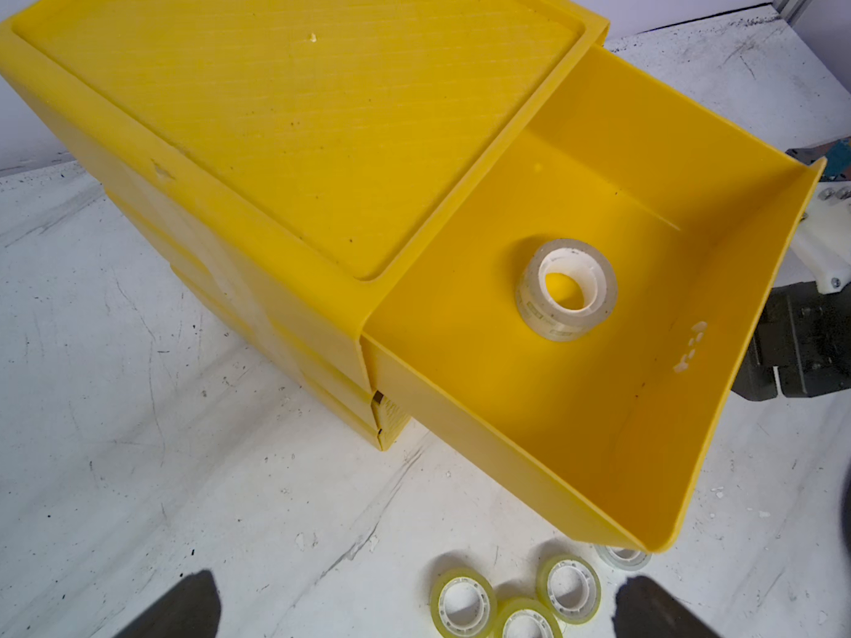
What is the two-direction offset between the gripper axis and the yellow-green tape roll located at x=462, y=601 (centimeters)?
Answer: Right: 3.0 cm / down: 19.6 cm
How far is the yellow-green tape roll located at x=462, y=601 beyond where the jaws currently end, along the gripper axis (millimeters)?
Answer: 137 mm
